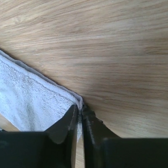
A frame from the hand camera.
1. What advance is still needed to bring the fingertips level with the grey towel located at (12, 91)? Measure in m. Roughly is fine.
0.06 meters
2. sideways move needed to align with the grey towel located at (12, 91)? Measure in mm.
Left: 95 millimeters
